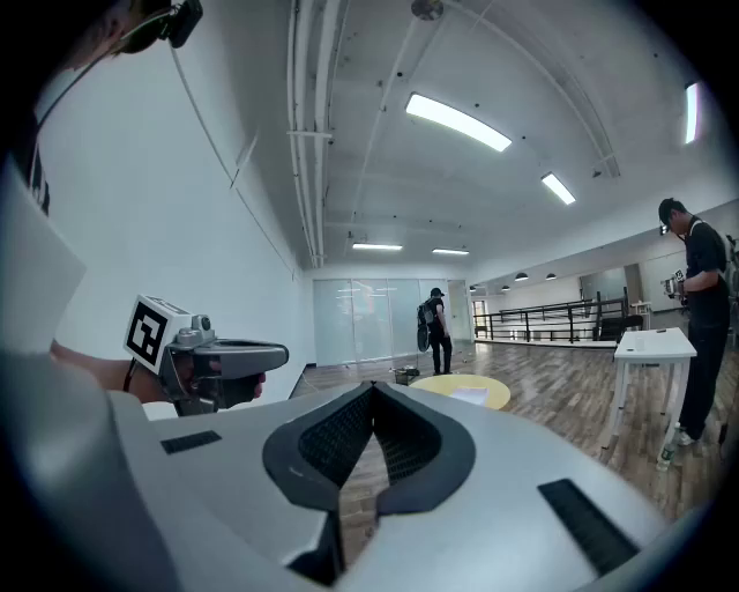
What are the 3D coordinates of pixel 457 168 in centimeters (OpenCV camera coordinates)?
(152.7, -240.9, 260.2)

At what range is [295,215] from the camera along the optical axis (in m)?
3.05

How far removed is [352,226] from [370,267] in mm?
1363

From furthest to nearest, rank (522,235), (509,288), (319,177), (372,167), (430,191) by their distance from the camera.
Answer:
(509,288) → (522,235) → (430,191) → (372,167) → (319,177)

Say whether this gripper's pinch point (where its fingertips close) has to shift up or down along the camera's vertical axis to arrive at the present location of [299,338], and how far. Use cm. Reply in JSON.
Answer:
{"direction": "down", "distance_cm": 79.1}

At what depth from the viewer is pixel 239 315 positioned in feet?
3.77

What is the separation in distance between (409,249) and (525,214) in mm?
3560

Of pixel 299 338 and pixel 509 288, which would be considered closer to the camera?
pixel 299 338

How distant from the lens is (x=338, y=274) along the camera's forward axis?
478.8 centimetres

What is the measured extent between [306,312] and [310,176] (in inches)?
132.40

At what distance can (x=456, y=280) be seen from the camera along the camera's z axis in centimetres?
586.6

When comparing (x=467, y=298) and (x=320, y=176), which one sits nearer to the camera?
(x=320, y=176)

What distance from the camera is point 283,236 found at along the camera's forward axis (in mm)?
2459

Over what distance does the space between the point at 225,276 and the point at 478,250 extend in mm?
6578

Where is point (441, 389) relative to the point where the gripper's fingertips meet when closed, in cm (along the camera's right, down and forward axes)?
(40.7, 48.3, 83.8)

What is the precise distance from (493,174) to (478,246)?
124.37 inches

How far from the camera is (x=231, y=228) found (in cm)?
99.1

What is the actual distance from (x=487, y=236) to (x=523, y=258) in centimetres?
145.6

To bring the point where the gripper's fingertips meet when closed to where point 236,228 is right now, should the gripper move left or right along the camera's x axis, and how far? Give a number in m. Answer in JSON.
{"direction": "left", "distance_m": 1.029}

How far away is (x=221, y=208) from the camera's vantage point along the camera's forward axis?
82.4 cm

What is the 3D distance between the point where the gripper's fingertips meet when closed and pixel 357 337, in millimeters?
4728

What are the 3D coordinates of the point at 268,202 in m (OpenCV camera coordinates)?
(-1.232, -1.119, 1.702)

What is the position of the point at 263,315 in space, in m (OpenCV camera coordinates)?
(-1.169, 0.166, 1.667)

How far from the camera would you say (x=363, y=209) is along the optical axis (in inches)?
150.15

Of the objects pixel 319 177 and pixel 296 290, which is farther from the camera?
pixel 296 290

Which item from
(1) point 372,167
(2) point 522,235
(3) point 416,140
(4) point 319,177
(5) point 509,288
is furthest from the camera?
(5) point 509,288

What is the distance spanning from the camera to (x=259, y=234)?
152.0 cm
